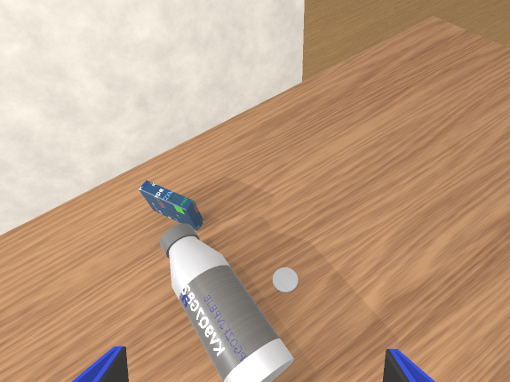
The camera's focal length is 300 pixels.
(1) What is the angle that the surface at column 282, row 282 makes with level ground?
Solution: 0 deg.
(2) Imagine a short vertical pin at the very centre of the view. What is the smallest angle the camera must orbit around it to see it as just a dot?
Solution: 37 deg.
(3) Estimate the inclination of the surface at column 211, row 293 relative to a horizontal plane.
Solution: 1 deg.
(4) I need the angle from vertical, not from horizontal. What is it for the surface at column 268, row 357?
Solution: 65 deg.
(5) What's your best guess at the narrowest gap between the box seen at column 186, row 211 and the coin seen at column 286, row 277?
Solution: 8.4 cm.
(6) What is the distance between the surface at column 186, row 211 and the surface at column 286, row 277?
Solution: 10.1 cm.
